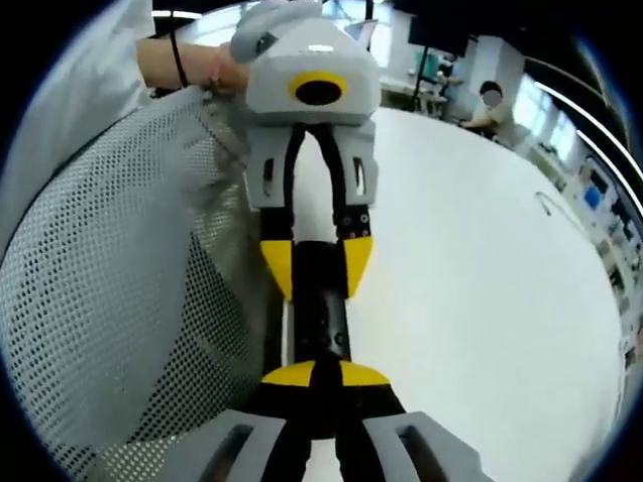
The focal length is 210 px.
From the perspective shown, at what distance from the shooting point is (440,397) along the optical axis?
10.9cm

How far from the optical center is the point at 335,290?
0.15m

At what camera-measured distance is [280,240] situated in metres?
0.14

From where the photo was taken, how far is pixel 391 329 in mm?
147

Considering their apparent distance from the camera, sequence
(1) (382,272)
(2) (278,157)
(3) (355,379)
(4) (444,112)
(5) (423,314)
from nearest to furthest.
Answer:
(3) (355,379) → (2) (278,157) → (5) (423,314) → (1) (382,272) → (4) (444,112)

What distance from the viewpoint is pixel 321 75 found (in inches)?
3.05

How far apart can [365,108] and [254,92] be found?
63 mm

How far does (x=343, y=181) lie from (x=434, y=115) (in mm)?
2210

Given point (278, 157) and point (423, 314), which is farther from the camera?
point (423, 314)

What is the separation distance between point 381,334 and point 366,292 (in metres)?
0.04

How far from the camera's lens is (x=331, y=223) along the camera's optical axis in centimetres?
21.6

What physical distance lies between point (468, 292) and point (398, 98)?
7.002 feet

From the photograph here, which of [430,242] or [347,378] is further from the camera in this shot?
[430,242]

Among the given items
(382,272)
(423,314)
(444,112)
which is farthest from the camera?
(444,112)

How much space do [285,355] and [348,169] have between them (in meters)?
0.13

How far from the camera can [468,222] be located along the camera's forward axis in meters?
0.24

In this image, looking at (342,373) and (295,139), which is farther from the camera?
(295,139)

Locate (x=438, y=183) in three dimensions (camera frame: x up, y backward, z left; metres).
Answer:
(0.094, -0.290, -0.181)

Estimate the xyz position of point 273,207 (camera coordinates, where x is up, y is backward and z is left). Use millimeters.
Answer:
(23, -139, 32)

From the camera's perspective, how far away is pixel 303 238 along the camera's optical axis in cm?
20.1

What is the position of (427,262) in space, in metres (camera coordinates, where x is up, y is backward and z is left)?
(-0.020, -0.190, -0.103)

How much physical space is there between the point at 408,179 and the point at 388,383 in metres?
0.28

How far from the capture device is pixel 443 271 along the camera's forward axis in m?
0.18
